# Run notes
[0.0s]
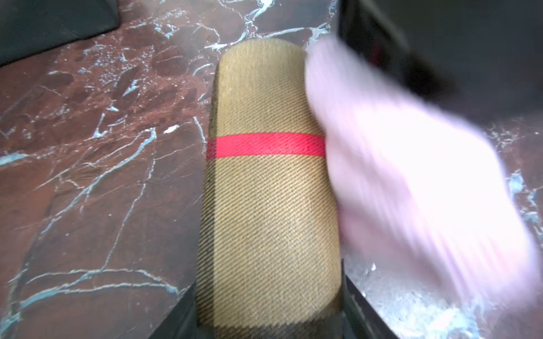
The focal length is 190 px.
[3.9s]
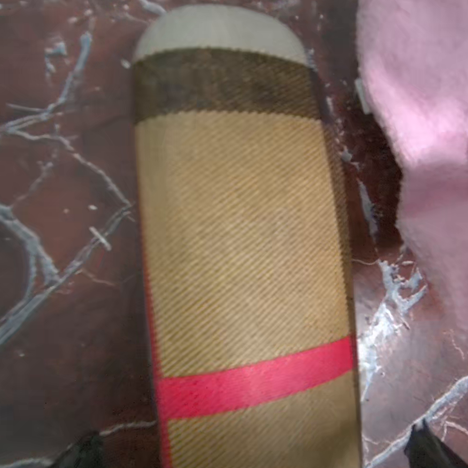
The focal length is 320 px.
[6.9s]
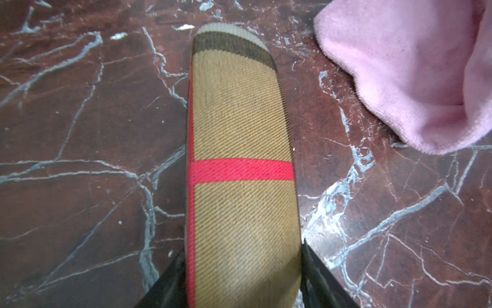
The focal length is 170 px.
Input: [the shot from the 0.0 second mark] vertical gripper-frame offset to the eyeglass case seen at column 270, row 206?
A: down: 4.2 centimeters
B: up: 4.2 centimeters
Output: B: up: 4.2 centimeters
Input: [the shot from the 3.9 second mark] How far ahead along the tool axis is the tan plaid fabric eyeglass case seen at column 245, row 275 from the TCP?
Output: 0.7 centimeters
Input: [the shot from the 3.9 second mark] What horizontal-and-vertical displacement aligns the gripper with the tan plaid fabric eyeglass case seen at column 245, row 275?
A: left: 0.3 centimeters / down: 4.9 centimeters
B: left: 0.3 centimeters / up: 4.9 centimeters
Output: B: left: 0.3 centimeters / up: 4.9 centimeters
